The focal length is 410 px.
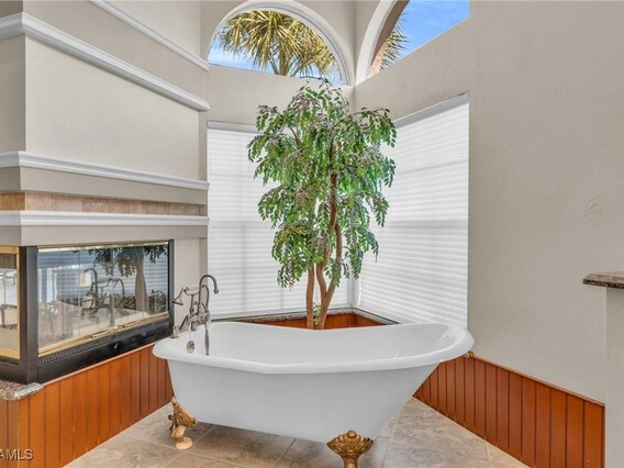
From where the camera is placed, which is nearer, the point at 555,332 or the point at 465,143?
the point at 555,332

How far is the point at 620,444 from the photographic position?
996 mm

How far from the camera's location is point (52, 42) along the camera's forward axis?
207 centimetres

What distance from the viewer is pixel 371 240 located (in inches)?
114

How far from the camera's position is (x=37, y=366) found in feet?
6.70

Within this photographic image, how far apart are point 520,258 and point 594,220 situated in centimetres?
44

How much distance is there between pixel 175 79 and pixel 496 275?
98.5 inches

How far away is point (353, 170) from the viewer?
2.71 m

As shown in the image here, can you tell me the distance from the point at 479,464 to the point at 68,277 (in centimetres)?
247

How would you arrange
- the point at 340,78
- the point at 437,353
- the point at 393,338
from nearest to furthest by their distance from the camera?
the point at 437,353 → the point at 393,338 → the point at 340,78

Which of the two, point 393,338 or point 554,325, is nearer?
point 554,325

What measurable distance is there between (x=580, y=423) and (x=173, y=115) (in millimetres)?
3017

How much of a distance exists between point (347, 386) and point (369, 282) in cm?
166

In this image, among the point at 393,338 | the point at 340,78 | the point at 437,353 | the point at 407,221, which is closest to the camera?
the point at 437,353

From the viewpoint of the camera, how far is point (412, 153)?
3.09m

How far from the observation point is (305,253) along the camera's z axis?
281cm

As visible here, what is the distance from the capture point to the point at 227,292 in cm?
343

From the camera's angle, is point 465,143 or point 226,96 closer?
point 465,143

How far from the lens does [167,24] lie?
9.44 ft

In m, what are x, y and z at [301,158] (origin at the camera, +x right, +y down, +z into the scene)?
(-0.07, -0.50, 2.71)

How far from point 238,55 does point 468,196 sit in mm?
2229

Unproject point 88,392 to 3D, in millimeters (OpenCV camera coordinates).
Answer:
(-1251, 888, 2291)

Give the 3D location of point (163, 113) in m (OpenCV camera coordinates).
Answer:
(-1.04, -0.84, 2.85)
